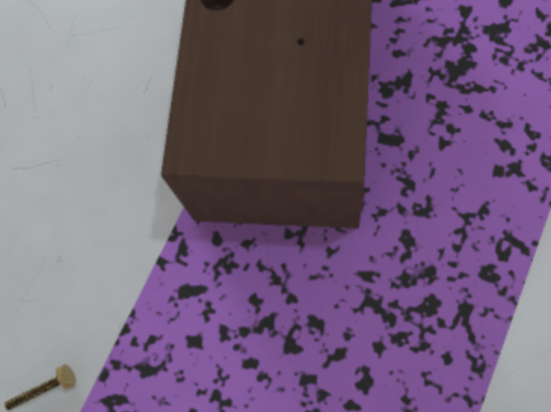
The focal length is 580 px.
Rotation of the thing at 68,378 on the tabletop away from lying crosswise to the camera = 26°
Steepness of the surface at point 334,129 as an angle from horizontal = 0°
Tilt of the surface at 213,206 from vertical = 0°
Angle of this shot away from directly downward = 21°
